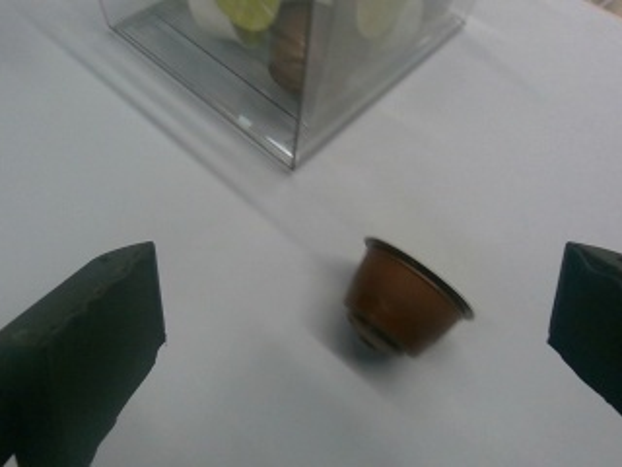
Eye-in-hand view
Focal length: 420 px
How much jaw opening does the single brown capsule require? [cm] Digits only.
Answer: 4.0
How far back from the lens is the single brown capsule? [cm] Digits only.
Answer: 15.5
